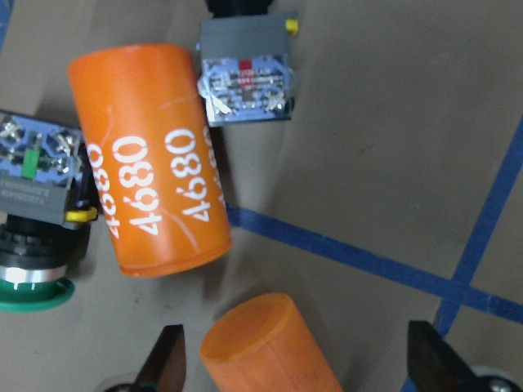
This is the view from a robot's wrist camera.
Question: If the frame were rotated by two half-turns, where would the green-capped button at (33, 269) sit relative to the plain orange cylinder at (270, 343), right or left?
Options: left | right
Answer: left

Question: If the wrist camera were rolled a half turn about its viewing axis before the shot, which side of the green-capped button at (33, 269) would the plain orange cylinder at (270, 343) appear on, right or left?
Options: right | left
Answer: left

